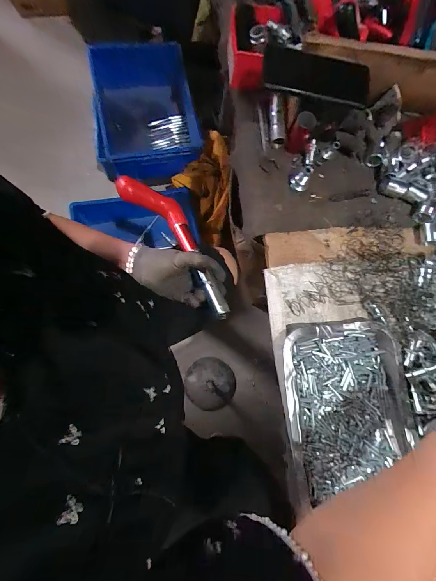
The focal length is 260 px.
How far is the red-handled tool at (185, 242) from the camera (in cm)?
43.5
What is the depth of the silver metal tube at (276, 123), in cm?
45.2
